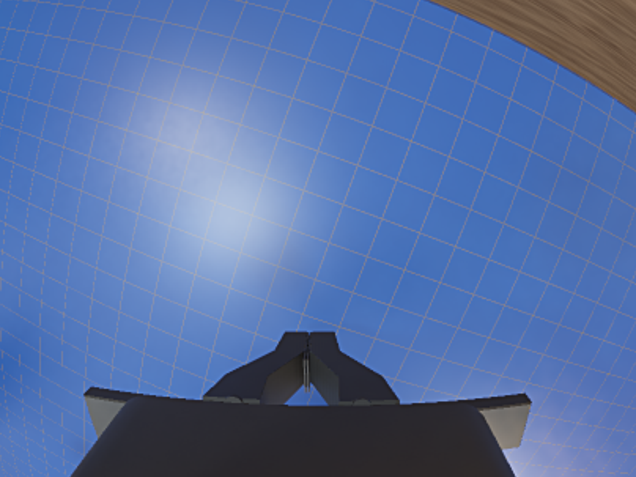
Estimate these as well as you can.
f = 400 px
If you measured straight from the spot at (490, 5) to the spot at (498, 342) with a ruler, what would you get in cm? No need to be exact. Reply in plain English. The distance separating the spot at (490, 5) and the spot at (498, 342) is roughly 45 cm.
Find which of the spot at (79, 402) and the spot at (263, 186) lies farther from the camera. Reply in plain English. As for the spot at (79, 402) and the spot at (263, 186), the farther away is the spot at (79, 402).
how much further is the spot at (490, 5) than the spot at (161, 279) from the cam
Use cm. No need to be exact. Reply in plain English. In this image, the spot at (490, 5) is behind the spot at (161, 279) by roughly 25 cm.
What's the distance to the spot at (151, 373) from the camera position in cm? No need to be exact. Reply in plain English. As far as I can tell, the spot at (151, 373) is 19 cm from the camera.
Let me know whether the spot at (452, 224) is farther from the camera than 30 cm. No
